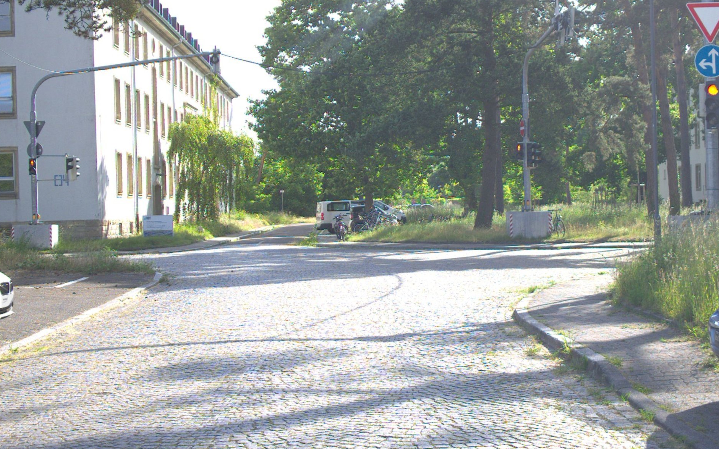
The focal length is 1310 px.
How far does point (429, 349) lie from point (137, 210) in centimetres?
5114

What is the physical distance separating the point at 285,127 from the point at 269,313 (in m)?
47.8

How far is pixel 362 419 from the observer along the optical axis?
9234 mm

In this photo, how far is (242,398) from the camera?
10481 millimetres

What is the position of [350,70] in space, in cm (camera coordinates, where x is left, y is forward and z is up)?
(44, 6419, 750)

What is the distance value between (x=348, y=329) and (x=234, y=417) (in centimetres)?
657

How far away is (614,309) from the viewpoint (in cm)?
1721

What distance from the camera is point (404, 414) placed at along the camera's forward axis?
31.1ft

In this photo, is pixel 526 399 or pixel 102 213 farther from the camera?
pixel 102 213

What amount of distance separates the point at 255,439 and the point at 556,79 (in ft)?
133

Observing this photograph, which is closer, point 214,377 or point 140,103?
point 214,377

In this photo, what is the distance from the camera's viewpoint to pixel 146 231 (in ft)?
216

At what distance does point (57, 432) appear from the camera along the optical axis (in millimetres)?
9122

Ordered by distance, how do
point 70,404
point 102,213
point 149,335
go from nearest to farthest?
1. point 70,404
2. point 149,335
3. point 102,213

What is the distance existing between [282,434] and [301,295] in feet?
42.2

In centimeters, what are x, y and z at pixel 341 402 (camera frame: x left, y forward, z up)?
(14, 1017, -137)

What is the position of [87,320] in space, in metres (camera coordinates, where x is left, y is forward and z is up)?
(3.97, 19.07, -1.39)

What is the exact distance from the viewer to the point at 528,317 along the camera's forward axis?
17.0 meters

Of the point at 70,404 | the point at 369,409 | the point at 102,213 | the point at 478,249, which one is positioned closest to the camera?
the point at 369,409

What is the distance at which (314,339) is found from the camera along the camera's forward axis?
14.9 meters

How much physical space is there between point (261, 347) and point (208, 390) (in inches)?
126

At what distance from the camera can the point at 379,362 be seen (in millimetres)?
12692
